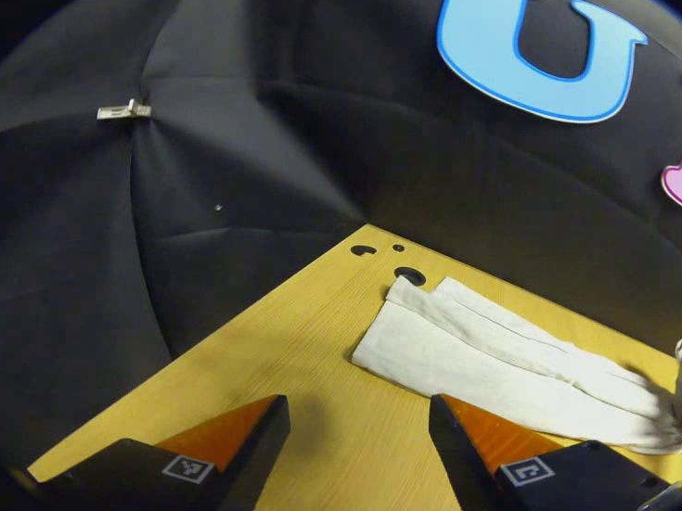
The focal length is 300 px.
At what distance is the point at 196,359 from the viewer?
0.260 metres

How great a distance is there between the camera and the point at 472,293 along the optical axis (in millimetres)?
451

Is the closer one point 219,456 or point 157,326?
point 219,456

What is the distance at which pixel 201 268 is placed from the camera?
575 millimetres

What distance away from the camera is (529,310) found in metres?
0.442

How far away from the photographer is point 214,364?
261 millimetres

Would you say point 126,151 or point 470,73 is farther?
point 126,151

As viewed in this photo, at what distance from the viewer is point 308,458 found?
191 millimetres

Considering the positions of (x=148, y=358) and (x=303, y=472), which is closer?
(x=303, y=472)

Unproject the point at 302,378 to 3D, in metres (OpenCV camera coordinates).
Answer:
(-0.040, 0.138, 0.269)

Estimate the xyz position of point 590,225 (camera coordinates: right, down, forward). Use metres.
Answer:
(0.395, -0.061, 0.348)

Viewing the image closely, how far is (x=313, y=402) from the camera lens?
0.245m

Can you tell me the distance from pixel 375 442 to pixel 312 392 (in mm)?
82

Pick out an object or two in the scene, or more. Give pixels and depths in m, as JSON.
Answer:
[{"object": "flat yellow wooden table", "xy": [326, 485], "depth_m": 0.168}]

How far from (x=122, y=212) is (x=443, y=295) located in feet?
1.954

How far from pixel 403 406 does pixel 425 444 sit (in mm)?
52

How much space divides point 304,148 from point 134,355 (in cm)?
62.9

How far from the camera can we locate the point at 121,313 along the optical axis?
1.609 feet
